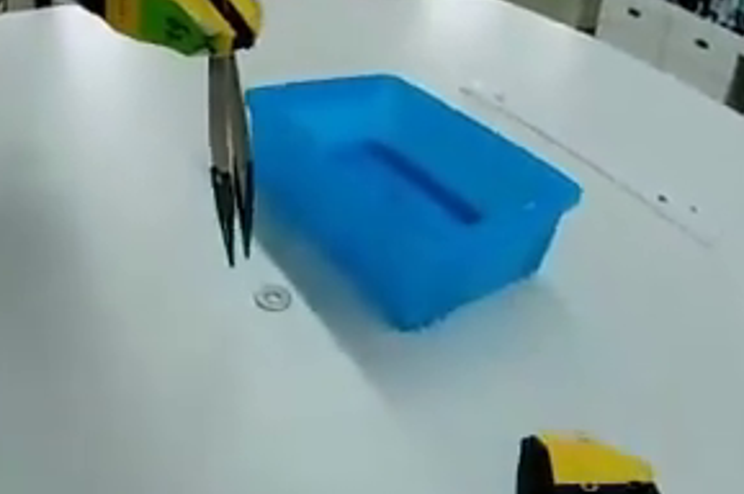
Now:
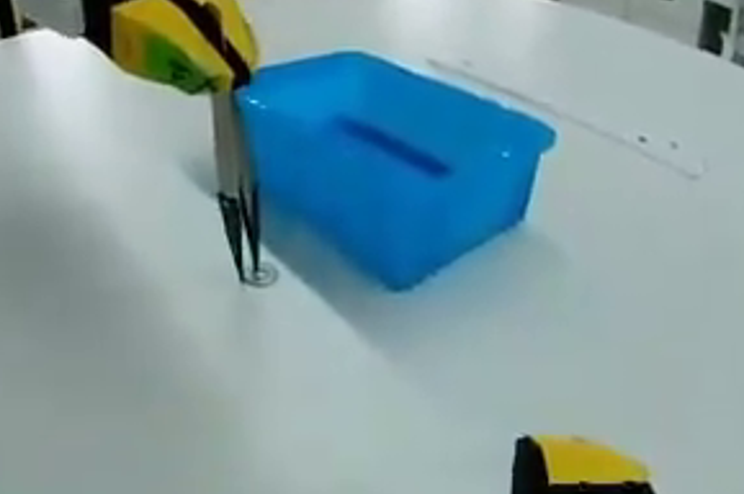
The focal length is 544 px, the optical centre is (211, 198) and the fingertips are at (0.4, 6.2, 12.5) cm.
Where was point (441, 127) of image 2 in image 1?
[470, 168]
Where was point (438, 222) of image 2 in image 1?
[454, 267]
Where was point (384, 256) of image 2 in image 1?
[395, 293]
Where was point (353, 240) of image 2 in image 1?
[364, 272]
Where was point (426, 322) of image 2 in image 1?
[430, 367]
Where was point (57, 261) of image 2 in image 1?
[62, 252]
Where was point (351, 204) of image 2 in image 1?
[367, 234]
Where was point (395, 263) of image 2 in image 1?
[404, 303]
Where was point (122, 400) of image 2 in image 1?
[115, 408]
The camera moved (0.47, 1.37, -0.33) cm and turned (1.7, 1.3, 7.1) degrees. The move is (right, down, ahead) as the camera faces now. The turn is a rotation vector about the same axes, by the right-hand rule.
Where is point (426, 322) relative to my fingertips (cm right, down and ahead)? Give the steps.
Same point in image 1: (430, 367)
Lens distortion: too large to triangulate
Estimated depth ≈ 20.7 cm
Right of the camera ≈ 8.8 cm
Down from the camera ≈ 5.1 cm
From the fingertips = (right, down, depth) - fingertips = (8.8, 5.1, 20.7) - (0.4, 6.2, 12.5) = (8.4, -1.1, 8.2) cm
Between the fingers? no
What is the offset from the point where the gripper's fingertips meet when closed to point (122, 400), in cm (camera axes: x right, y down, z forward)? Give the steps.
Same point in image 1: (115, 408)
Lens distortion: too large to triangulate
Estimated depth ≈ 18.6 cm
Right of the camera ≈ -3.2 cm
Down from the camera ≈ 7.3 cm
From the fingertips = (right, down, depth) - fingertips = (-3.2, 7.3, 18.6) - (0.4, 6.2, 12.5) = (-3.6, 1.1, 6.1) cm
Between the fingers? no
